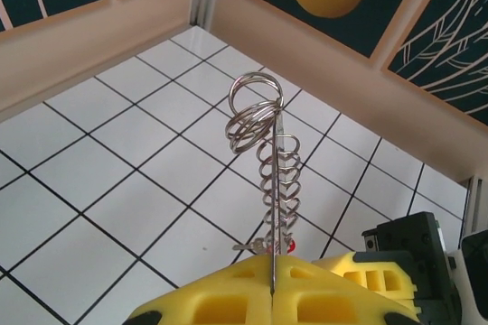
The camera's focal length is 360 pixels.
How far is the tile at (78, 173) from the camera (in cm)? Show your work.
Actual span: about 9.2 cm
Opposite edges: (56, 191), (108, 150)
Span in pixels = sqrt((108 - 56)^2 + (191 - 150)^2) = 66 px
Depth = focal length * actual span / span in pixels = 360 * 9.2 / 66 = 50.2 cm
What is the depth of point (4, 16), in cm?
48.6
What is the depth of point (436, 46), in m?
0.67
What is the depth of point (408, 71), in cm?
71.8
